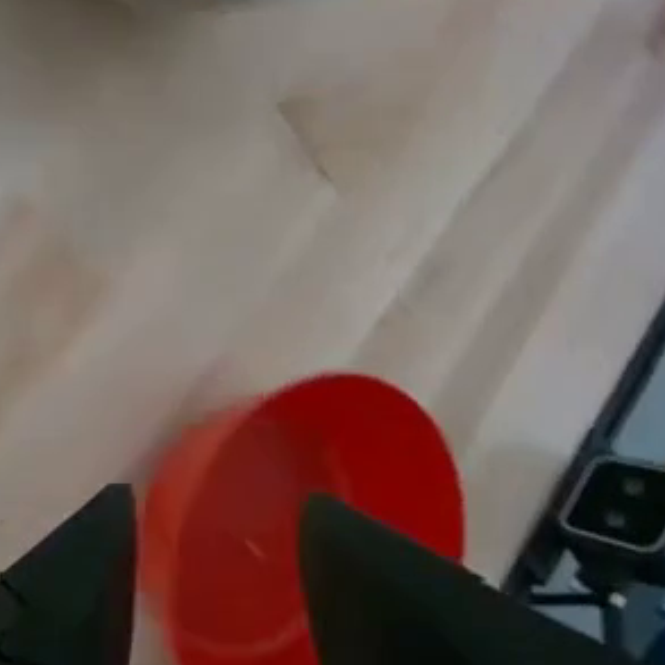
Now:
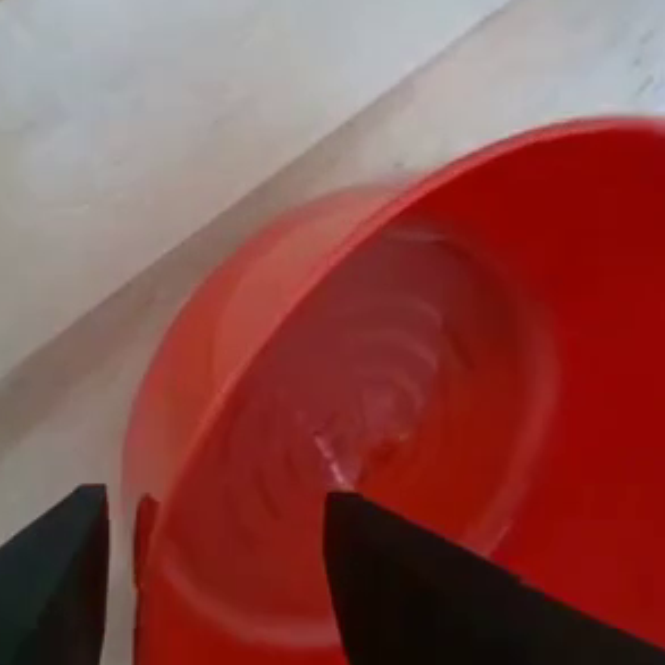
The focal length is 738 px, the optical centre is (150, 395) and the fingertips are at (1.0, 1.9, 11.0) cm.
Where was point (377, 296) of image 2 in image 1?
[250, 464]
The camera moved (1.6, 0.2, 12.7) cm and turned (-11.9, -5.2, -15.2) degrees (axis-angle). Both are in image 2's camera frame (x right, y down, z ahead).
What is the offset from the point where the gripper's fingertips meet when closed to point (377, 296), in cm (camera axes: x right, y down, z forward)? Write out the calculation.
In image 1: (250, 464)
Lens distortion: small
Without the rotation = (250, 464) rotated by (11.9, 5.2, 15.2) degrees = (317, 345)
Shift in x = 317 - 377 = -60 px
Pixels from centre = 317 - 150 = 167 px
Depth = (focal length × move right - pixels from centre × move ahead) / shift = (738 × 1.6 - 167 × 12.7) / (-60) = (1180.8 - 2120.9) / (-60) = -940.1 / (-60) = 15.7 cm
Right of the camera = (x - centre x) × depth / focal length = (377 - 150) × 15.7 / 738 = 4.8 cm
Down from the camera = (y - centre y) × depth / focal length = (296 - 395) × 15.7 / 738 = -2.1 cm
From the fingertips = (right, down, depth) - fingertips = (4.8, -2.1, 15.7) - (1.0, 1.9, 11.0) = (3.8, -4.0, 4.7) cm
Is that point where the fingertips would close? no
